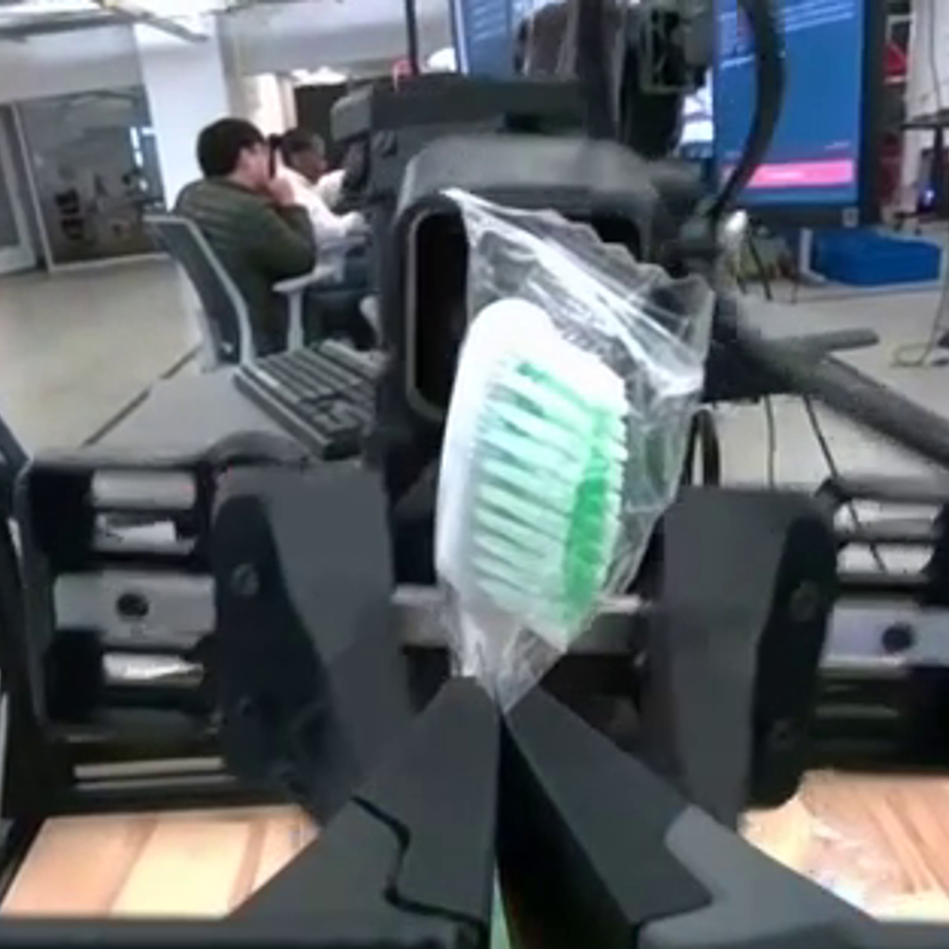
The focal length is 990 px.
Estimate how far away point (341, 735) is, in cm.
14.1
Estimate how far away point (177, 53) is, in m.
4.891
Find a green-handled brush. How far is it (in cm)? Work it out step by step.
Pixel: (535, 422)
Edge pixels: (441, 464), (622, 483)
Apparent span = sqrt((622 - 441)**2 + (483 - 464)**2) = 182 px
True span ~ 2.2 cm
Distance = focal length * true span / apparent span = 990 * 2.2 / 182 = 12.0 cm
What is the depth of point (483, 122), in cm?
22.9
